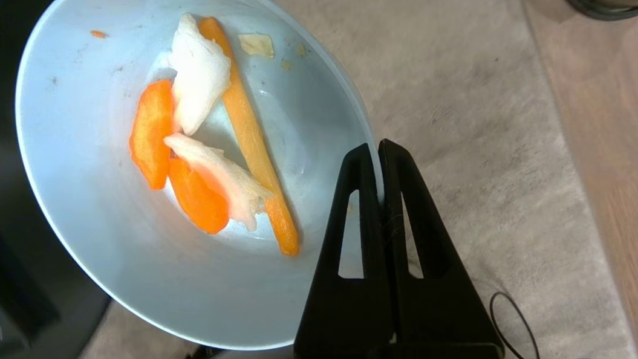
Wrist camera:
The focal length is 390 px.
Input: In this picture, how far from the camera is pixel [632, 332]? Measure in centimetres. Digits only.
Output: 82.6
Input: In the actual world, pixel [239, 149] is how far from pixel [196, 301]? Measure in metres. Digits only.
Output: 0.057
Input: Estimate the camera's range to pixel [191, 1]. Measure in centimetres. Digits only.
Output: 12.4
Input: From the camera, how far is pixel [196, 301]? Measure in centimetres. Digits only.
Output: 14.5
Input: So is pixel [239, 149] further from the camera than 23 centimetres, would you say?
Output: No.
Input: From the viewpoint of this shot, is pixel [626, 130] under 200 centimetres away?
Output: Yes.
